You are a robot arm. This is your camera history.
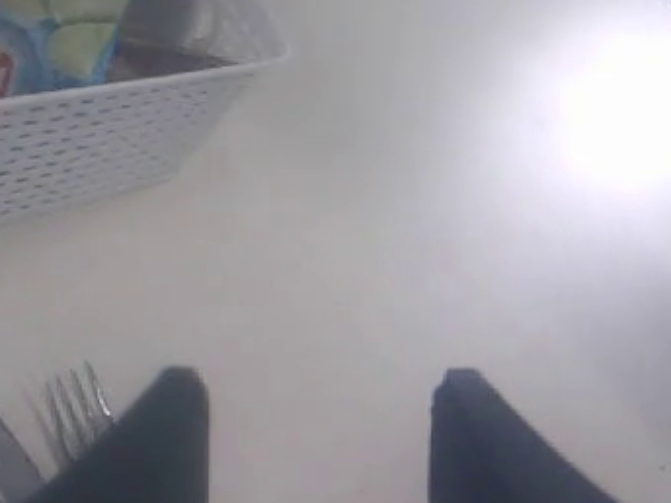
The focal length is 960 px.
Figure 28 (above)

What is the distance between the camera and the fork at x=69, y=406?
around 374 mm
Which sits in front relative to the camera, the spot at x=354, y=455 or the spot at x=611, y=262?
the spot at x=354, y=455
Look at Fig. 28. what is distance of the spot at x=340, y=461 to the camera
around 422 mm
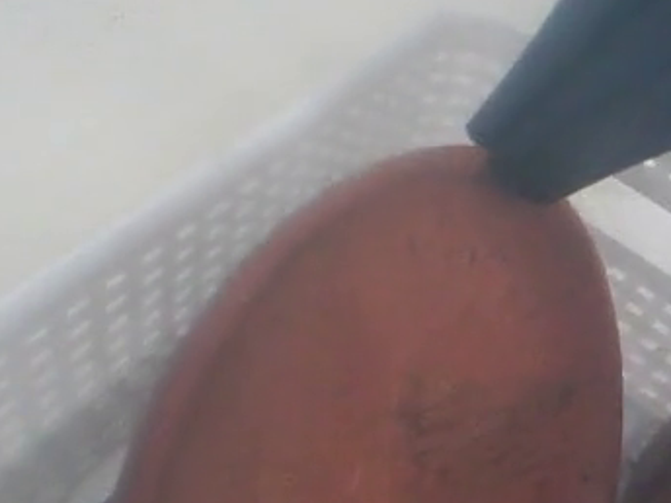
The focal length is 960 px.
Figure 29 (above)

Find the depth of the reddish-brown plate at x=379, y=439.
around 159 mm
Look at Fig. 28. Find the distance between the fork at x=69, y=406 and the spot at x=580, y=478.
around 313 mm
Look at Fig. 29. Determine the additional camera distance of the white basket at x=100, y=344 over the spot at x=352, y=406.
around 142 mm
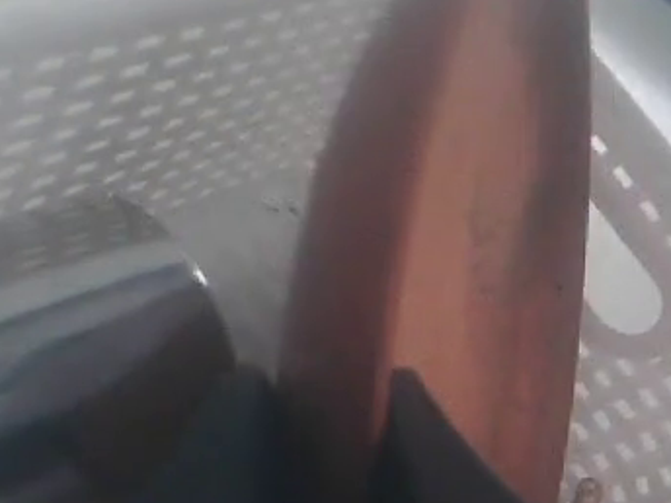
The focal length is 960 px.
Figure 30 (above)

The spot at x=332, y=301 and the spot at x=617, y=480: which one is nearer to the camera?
the spot at x=332, y=301
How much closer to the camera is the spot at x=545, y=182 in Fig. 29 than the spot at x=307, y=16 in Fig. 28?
420 mm
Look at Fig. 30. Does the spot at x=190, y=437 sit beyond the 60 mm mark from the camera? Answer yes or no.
yes
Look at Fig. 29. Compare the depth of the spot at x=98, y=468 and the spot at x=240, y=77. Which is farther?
the spot at x=240, y=77
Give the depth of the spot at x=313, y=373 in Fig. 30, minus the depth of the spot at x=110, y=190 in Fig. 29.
-237 mm
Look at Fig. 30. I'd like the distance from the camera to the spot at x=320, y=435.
around 103 mm
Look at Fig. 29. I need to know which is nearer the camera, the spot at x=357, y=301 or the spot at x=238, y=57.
the spot at x=357, y=301
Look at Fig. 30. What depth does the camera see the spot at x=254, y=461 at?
around 93 mm
